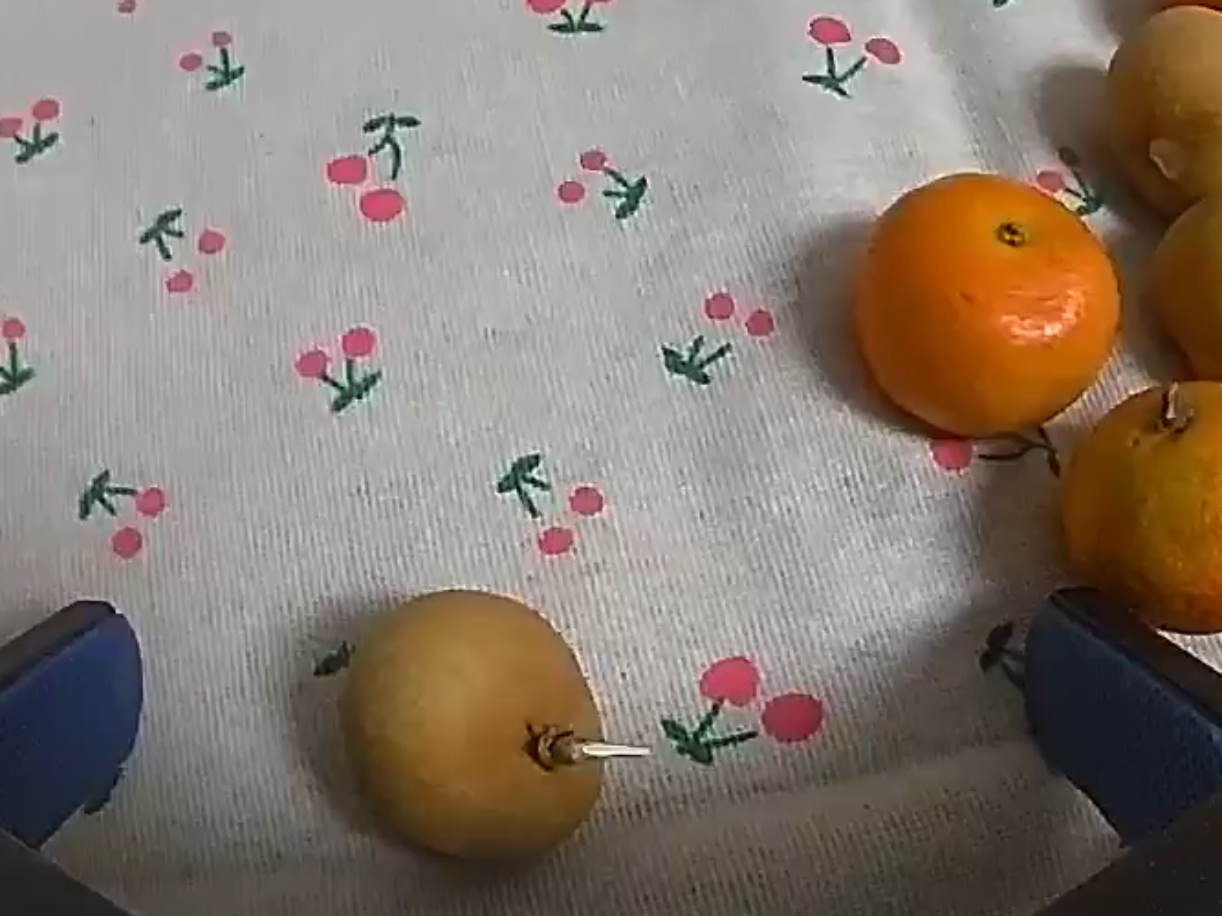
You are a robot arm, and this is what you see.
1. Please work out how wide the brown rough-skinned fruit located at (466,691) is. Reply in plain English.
From the image, the width of the brown rough-skinned fruit located at (466,691) is estimated at 27 millimetres.
